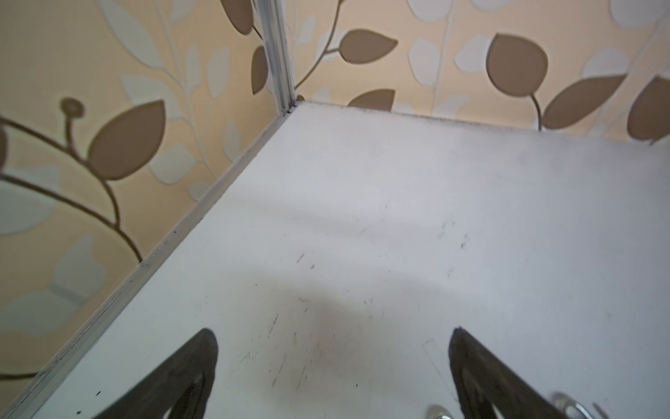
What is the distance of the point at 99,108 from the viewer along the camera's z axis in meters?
0.241

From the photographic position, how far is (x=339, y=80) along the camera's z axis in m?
0.496

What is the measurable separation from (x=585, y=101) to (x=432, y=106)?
23.6 cm

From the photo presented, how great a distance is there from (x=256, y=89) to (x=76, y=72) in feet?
0.938

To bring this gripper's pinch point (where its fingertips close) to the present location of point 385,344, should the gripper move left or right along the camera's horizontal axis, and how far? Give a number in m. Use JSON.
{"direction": "right", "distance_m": 0.045}

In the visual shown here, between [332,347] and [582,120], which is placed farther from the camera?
[582,120]

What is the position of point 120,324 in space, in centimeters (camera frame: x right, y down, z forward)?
(-20.3, 10.1, 22.1)

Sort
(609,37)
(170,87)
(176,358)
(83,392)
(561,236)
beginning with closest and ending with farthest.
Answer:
(176,358) < (83,392) < (561,236) < (170,87) < (609,37)

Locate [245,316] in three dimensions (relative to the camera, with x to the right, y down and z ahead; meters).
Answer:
(-0.084, 0.094, 0.221)

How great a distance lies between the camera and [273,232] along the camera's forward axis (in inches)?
11.19

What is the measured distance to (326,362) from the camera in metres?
0.195

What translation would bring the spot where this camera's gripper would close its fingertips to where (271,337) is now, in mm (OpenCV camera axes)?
(-56, 56, 115)

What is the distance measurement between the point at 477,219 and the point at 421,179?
8.9 cm

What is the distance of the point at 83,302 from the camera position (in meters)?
0.259

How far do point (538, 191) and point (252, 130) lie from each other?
1.615 ft

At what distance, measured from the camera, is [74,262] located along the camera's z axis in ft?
0.803

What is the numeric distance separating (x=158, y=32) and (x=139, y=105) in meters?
0.086

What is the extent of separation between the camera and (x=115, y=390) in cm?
18.8

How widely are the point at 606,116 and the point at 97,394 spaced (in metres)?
0.738

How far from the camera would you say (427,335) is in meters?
0.205

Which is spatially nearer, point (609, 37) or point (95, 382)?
point (95, 382)

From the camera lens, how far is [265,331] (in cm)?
21.2

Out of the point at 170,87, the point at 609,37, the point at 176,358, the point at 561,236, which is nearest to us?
the point at 176,358

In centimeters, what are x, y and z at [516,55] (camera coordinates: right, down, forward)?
(29.6, -23.3, 37.7)

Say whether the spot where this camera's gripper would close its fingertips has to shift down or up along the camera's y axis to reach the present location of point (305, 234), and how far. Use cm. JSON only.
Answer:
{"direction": "up", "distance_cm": 2.3}

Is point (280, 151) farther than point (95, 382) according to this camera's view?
Yes

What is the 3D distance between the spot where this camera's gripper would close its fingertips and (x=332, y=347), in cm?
12.4
